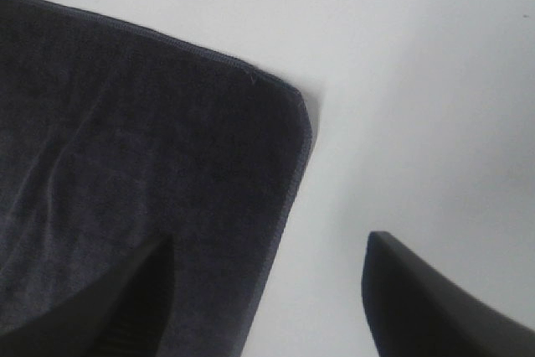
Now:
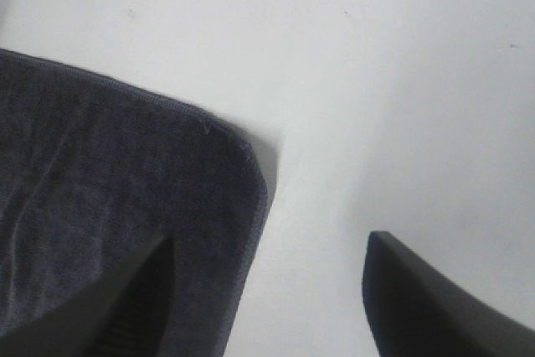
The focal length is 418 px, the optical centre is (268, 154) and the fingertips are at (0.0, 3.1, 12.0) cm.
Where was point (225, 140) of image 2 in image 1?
[271, 91]
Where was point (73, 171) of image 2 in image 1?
[114, 118]
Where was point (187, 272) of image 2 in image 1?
[233, 210]
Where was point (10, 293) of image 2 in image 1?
[47, 236]
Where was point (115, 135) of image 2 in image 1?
[159, 84]
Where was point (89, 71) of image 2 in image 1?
[130, 23]
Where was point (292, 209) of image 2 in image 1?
[333, 152]
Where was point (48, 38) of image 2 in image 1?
out of view
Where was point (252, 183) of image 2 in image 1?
[296, 130]
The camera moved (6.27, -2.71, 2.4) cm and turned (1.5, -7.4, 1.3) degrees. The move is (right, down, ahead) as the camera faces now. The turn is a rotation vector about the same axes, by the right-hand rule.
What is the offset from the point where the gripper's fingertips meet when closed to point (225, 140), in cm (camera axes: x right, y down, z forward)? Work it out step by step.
Match in image 1: (271, 91)
Lens distortion: small
Without the rotation = (271, 91) rotated by (-1.5, 7.4, -1.3) degrees = (324, 101)
Disparity in x = 324 - 225 = 99 px
Pixels from centre = 324 - 268 = 56 px
Depth = (focal length · move right - pixels from centre · move ahead) / disparity = (418 · 6.27 - 56 · 2.4) / 99 = (2620.86 - 134.4) / 99 = 2486.46 / 99 = 25.1 cm
Right of the camera = (x - centre x) · depth / focal length = (225 - 268) · 25.1 / 418 = -2.6 cm
Down from the camera = (y - centre y) · depth / focal length = (140 - 154) · 25.1 / 418 = -0.8 cm
From the fingertips = (right, down, depth) - fingertips = (-2.6, -0.8, 25.1) - (0.0, 3.1, 12.0) = (-2.6, -3.9, 13.1) cm
Would the fingertips close on that exact spot? no
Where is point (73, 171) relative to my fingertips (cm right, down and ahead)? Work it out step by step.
Match in image 1: (114, 118)
Lens distortion: small
Without the rotation = (114, 118) rotated by (-1.5, 7.4, -1.3) degrees = (172, 133)
Disparity in x = 172 - 73 = 99 px
Pixels from centre = 172 - 268 = -96 px
Depth = (focal length · move right - pixels from centre · move ahead) / disparity = (418 · 6.27 - (-96) · 2.4) / 99 = (2620.86 - (-230.4)) / 99 = 2851.26 / 99 = 28.8 cm
Right of the camera = (x - centre x) · depth / focal length = (73 - 268) · 28.8 / 418 = -13.4 cm
Down from the camera = (y - centre y) · depth / focal length = (171 - 154) · 28.8 / 418 = 1.2 cm
From the fingertips = (right, down, depth) - fingertips = (-13.4, 1.2, 28.8) - (0.0, 3.1, 12.0) = (-13.4, -1.9, 16.8) cm
Would the fingertips close on that exact spot? no
